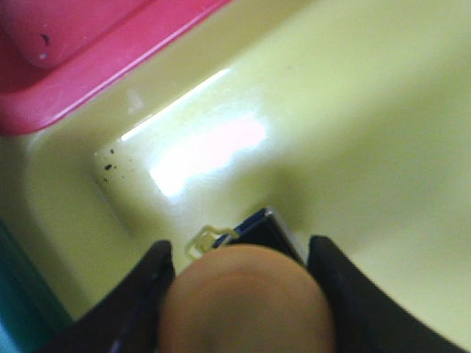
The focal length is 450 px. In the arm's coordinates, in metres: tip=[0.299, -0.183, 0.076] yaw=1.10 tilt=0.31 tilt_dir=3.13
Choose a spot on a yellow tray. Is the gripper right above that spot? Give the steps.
Yellow tray: pixel (354, 98)
Going straight down, the gripper lands at: (250, 274)
Gap right in the image ≈ 0.032 m
Gap up in the image ≈ 0.047 m
Image right, in the arm's axes = (cos(yaw), sin(yaw)) = (cos(1.10), sin(1.10)) = (0.454, 0.891)
Image up, in the arm's axes = (-sin(yaw), cos(yaw)) = (-0.891, 0.454)
Move = gap right × image right + gap up × image up = 0.032 × (0.454, 0.891) + 0.047 × (-0.891, 0.454) = (-0.027, 0.050) m
Goal = tip + move = (0.299, -0.183) + (-0.027, 0.050) = (0.272, -0.133) m
Length of the move = √((-0.027)² + 0.050²) = 0.057 m
Lined up (within 0.02 m)? 0.057 ≥ 0.02, so no
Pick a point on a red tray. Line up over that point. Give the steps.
Red tray: pixel (45, 31)
Going straight down, the gripper lands at: (250, 274)
Gap right in the image ≈ -0.087 m
Gap up in the image ≈ 0.077 m
Image right, in the arm's axes = (cos(yaw), sin(yaw)) = (cos(1.10), sin(1.10)) = (0.454, 0.891)
Image up, in the arm's axes = (-sin(yaw), cos(yaw)) = (-0.891, 0.454)
Move = gap right × image right + gap up × image up = -0.087 × (0.454, 0.891) + 0.077 × (-0.891, 0.454) = (-0.108, -0.043) m
Goal = tip + move = (0.299, -0.183) + (-0.108, -0.043) = (0.191, -0.226) m
Length of the move = √((-0.108)² + (-0.043)²) = 0.116 m
Lined up to begin with (within 0.02 m)? 0.116 ≥ 0.02, so no
